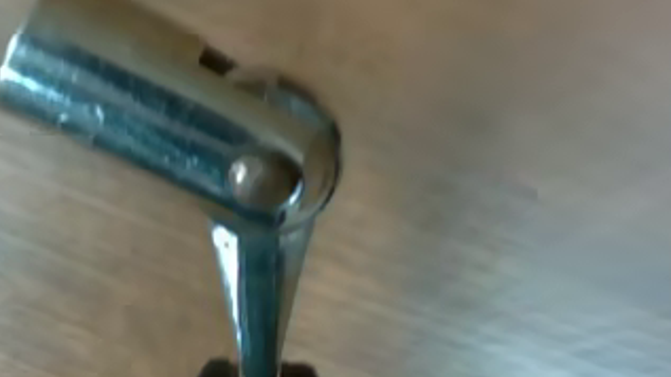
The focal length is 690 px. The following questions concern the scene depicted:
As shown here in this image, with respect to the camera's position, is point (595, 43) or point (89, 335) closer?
point (595, 43)

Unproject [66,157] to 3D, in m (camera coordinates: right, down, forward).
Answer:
(-0.046, -0.005, 0.112)

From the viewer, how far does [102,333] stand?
0.127 meters

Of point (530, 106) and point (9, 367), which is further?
point (9, 367)

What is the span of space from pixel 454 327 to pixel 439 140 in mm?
34

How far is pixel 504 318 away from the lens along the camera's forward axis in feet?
0.395

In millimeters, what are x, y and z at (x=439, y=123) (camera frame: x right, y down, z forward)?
(15, -10, 106)

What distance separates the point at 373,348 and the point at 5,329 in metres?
0.070

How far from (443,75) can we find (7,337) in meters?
0.095

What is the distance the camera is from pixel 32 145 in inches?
4.38

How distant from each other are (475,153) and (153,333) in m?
0.066

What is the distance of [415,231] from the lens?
11.4cm

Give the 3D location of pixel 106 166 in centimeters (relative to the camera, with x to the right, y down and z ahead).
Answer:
(-3.9, -0.4, 11.3)

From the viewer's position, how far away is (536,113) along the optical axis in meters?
0.105

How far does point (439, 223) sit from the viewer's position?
0.372 feet

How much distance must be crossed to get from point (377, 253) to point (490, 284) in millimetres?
19

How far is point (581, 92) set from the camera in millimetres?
103

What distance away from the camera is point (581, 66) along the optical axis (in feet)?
0.333

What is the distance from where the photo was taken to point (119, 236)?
0.118m

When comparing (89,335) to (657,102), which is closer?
(657,102)
